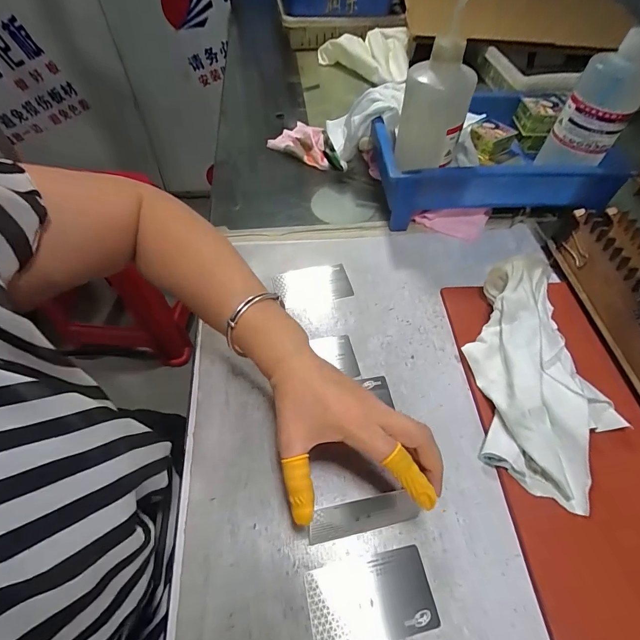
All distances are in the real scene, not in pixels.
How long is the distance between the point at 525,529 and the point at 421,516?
0.12 meters

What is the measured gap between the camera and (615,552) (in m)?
0.30

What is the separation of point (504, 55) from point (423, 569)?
95.5cm

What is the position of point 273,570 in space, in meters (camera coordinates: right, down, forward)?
(-0.034, 0.183, 0.264)

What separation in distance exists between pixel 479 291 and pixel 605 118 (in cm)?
24.2

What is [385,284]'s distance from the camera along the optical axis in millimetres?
429

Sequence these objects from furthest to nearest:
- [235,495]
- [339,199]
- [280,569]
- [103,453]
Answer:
[339,199], [235,495], [280,569], [103,453]

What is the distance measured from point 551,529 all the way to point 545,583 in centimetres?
4.5

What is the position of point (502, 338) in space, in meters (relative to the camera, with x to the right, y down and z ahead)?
(0.175, 0.018, 0.347)

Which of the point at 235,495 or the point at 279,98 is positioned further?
the point at 279,98

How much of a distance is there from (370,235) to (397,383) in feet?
0.72

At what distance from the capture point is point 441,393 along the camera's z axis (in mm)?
351

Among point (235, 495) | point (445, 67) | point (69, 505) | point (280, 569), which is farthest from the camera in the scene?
point (445, 67)

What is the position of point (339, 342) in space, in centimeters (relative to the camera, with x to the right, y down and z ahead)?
(2.1, 2.4, 38.2)

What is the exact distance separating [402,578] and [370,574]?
2.3 centimetres

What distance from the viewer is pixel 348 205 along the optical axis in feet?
1.79

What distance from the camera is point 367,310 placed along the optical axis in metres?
0.41

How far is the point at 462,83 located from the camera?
36.6cm

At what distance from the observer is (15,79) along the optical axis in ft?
4.63

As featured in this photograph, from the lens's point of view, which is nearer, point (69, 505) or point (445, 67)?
point (69, 505)

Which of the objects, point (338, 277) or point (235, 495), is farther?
point (338, 277)

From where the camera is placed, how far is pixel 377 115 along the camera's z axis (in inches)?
19.21

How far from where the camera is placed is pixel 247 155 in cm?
139.7
